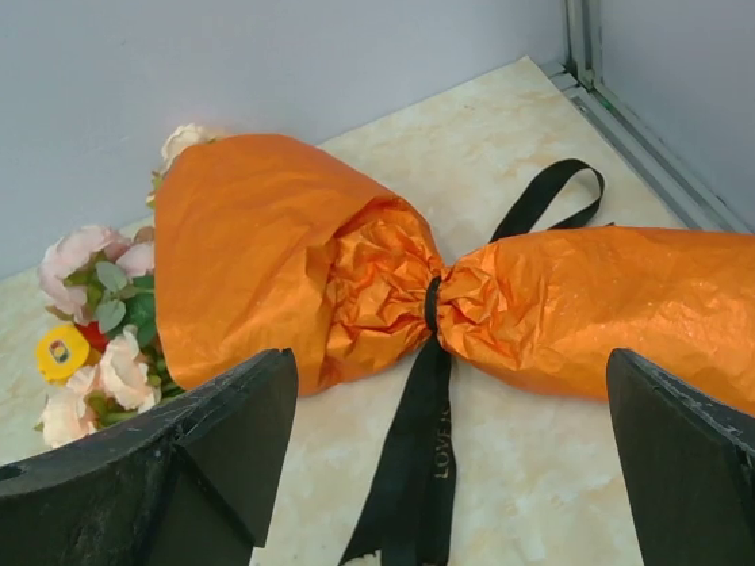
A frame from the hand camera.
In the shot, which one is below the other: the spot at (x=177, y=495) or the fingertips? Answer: the spot at (x=177, y=495)
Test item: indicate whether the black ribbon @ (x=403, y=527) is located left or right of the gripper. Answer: left
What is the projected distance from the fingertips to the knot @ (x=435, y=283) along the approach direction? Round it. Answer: around 18 cm
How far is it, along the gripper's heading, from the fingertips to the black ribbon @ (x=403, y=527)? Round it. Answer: around 3 cm
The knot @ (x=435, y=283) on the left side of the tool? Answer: yep
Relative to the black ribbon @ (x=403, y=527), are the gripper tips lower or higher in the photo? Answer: higher
